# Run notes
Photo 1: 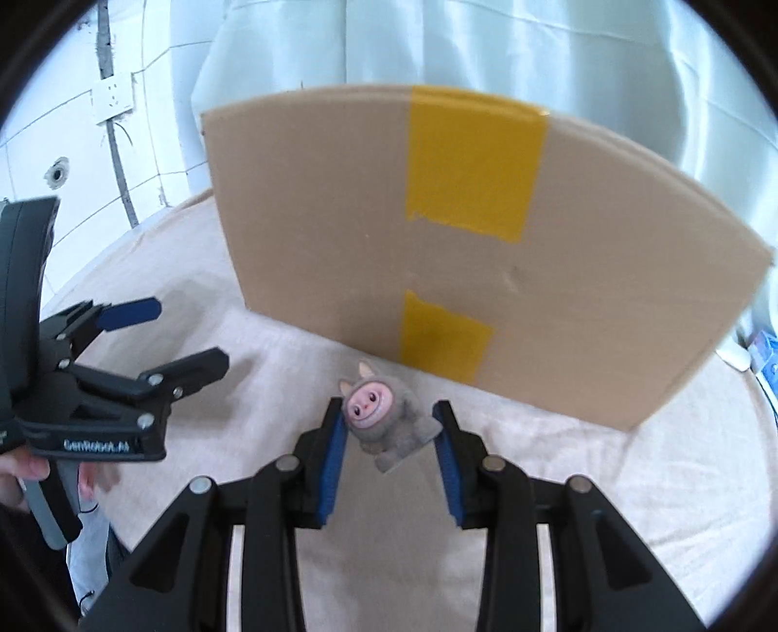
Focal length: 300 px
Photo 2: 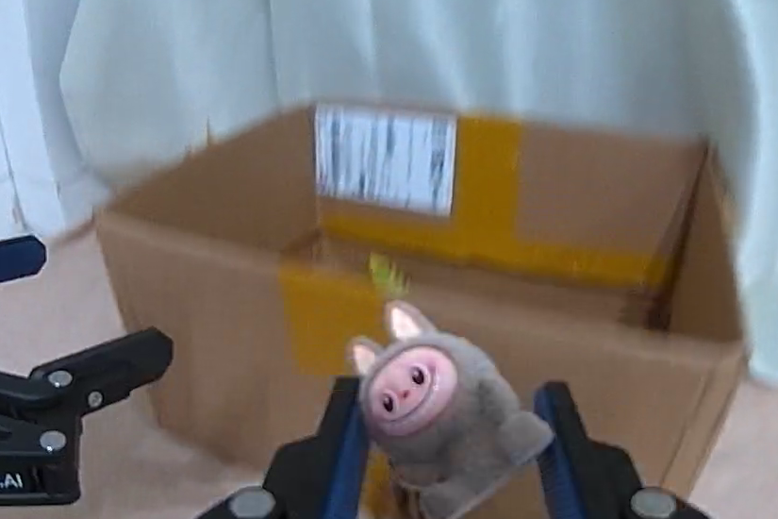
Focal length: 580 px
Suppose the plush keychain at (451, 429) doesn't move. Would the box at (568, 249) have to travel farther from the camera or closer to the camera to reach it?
closer
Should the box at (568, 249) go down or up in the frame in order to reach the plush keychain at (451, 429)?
down
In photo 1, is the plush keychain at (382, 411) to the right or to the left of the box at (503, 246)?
left
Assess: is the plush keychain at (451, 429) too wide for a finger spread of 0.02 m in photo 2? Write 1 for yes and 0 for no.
1
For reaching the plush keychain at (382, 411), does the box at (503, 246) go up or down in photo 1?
down
